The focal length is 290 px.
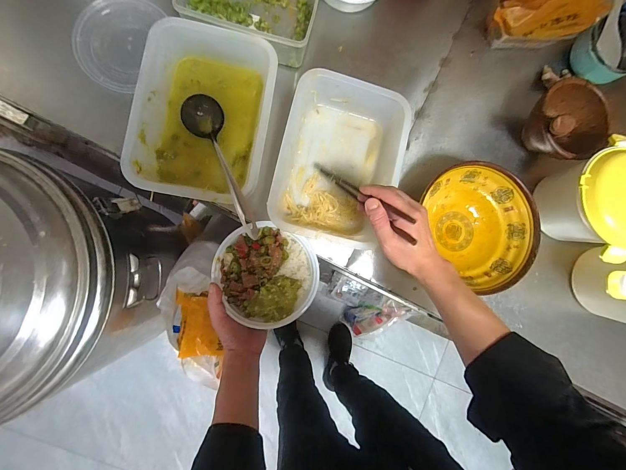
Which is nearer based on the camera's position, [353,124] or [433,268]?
[433,268]

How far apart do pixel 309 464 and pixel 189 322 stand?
40.6cm

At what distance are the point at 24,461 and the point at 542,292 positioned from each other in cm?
193.1

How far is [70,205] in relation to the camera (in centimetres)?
43.2

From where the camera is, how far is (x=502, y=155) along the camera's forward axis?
0.614 meters

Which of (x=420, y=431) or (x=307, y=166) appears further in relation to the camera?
(x=420, y=431)

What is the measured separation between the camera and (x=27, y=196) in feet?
1.361

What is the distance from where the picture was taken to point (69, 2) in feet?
1.926

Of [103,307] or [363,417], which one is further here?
[363,417]

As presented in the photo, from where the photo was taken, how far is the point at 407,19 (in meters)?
0.650

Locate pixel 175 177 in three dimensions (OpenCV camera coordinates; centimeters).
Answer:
(-24.4, -10.2, 51.0)

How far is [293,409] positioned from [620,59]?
1.074 m

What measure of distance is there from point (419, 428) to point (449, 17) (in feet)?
3.047

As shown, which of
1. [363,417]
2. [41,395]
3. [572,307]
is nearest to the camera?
[41,395]

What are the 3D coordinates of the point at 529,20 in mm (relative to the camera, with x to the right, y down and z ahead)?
(398, -393, 529)

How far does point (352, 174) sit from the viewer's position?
0.555 metres

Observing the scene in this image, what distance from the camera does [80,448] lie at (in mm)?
1172

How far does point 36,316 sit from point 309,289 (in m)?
0.382

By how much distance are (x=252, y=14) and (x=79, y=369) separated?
2.246 feet

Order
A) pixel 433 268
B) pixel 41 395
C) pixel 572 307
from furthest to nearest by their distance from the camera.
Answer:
1. pixel 572 307
2. pixel 41 395
3. pixel 433 268

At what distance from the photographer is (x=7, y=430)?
1.146 meters

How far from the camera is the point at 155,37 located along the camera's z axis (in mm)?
462

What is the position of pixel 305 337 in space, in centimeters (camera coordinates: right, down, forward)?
(-3.2, 45.3, 127.7)
